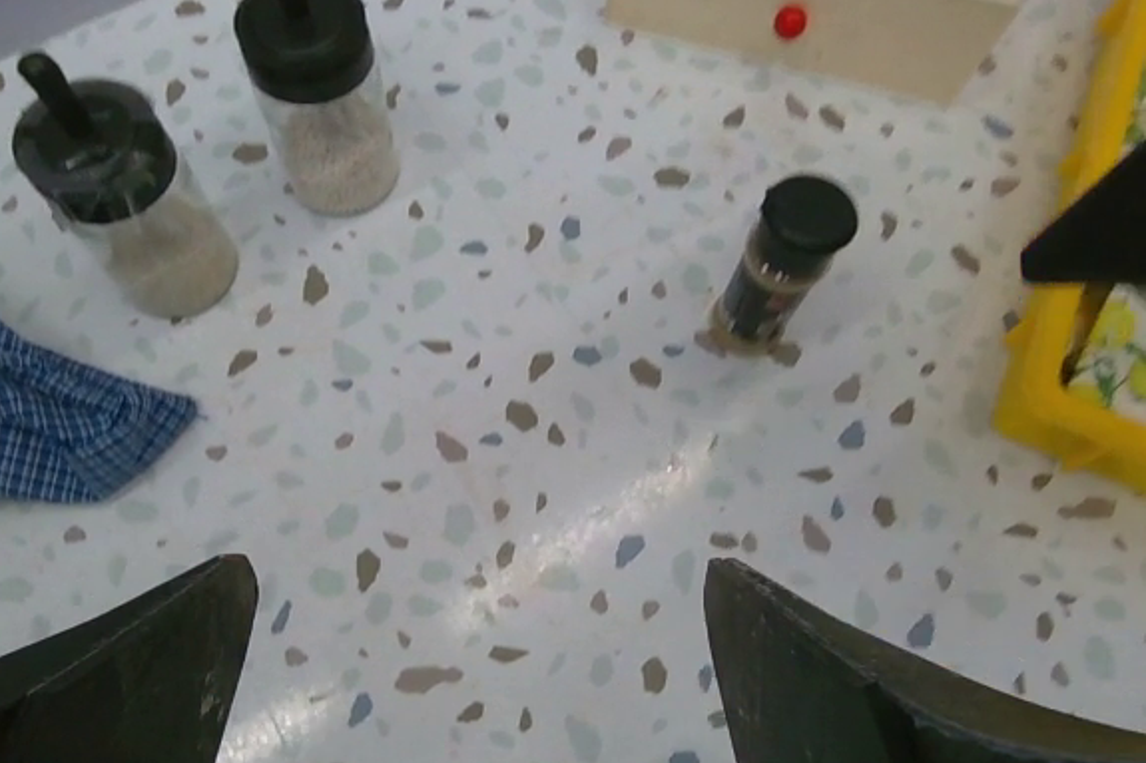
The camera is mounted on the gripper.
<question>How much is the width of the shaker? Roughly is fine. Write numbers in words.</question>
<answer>Four centimetres.</answer>
